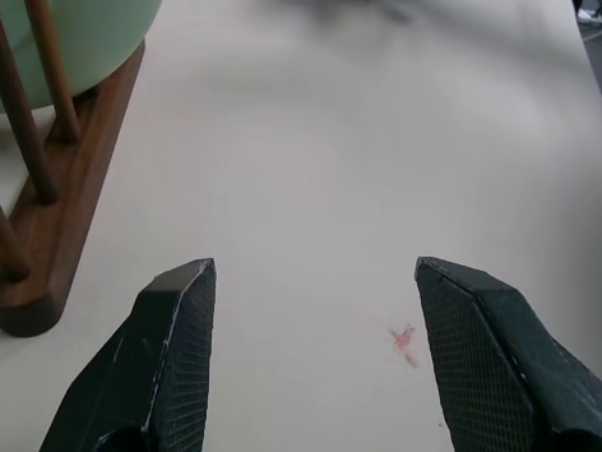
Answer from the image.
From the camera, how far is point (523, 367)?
It's roughly 66 millimeters from the lens.
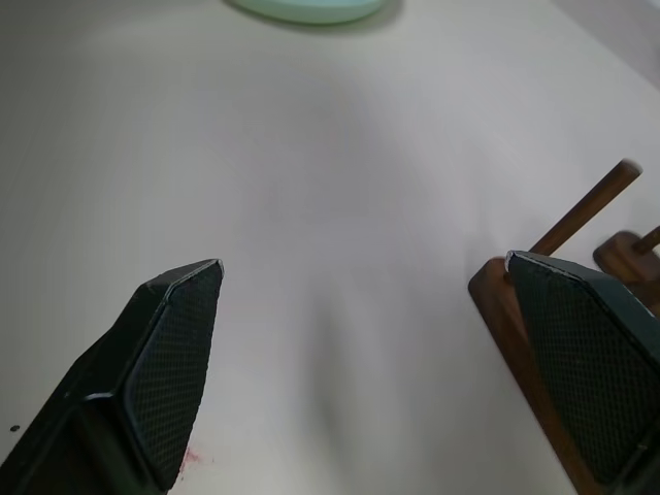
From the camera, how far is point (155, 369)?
It's roughly 64 millimeters from the lens.
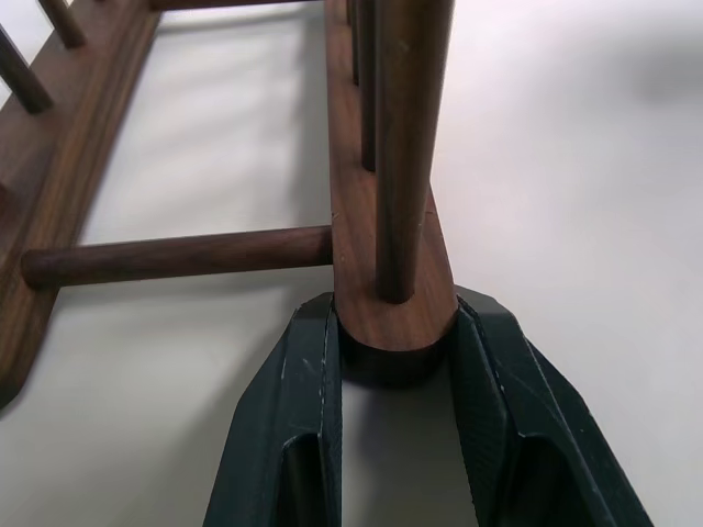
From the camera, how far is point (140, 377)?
It's roughly 102 millimeters from the lens.
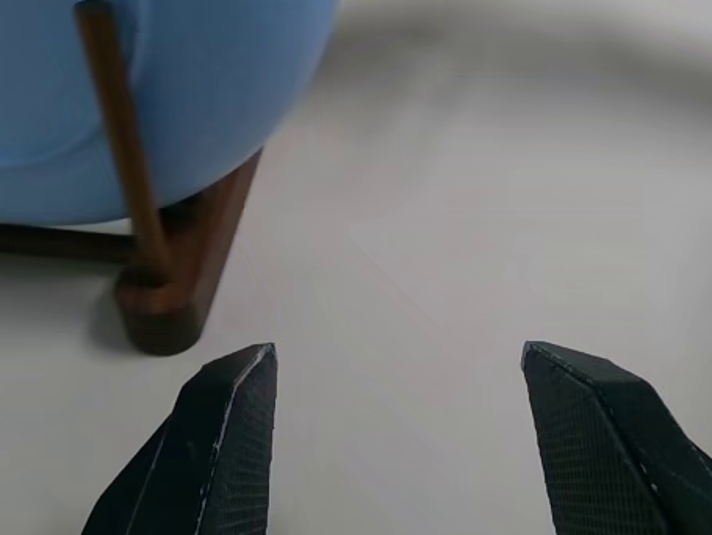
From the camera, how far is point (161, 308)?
It's roughly 176 millimeters from the lens.
